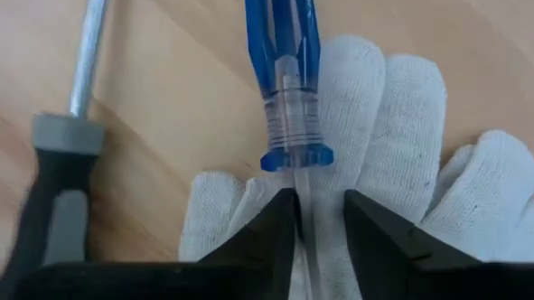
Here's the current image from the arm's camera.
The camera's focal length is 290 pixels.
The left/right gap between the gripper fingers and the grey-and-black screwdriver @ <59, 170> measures 0.091 metres left.
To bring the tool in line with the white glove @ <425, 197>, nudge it right.
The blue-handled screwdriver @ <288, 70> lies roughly 0.049 metres from the fingertips.
